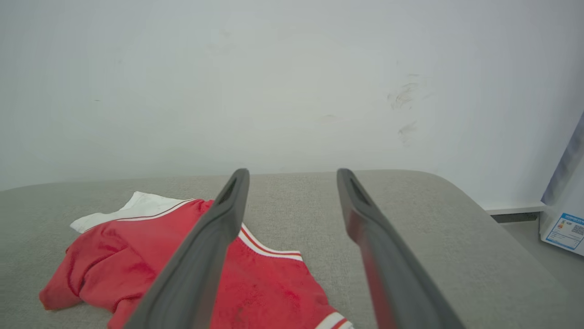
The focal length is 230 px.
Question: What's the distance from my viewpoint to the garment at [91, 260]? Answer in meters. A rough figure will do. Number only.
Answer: 0.24

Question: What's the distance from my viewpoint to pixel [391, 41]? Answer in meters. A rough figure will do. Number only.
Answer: 0.53

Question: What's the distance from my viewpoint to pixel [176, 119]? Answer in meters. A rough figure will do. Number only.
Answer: 0.63

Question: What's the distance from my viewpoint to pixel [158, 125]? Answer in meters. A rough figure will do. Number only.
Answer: 0.64

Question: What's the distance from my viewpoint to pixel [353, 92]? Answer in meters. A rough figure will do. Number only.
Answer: 0.58

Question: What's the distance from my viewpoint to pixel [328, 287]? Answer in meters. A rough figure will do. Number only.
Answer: 0.24

